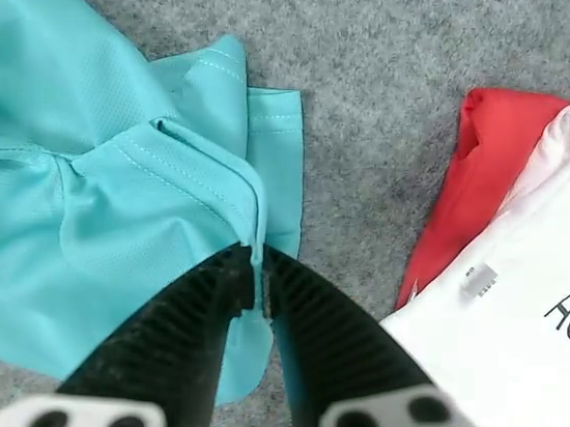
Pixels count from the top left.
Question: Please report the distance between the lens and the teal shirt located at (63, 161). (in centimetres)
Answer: 17.9 cm

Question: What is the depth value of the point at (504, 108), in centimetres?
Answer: 19.9 cm

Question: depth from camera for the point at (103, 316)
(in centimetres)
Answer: 18.8 cm

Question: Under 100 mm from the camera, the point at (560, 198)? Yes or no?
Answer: no

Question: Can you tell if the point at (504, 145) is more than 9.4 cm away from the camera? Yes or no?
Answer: yes

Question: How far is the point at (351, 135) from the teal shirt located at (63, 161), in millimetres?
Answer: 123 mm

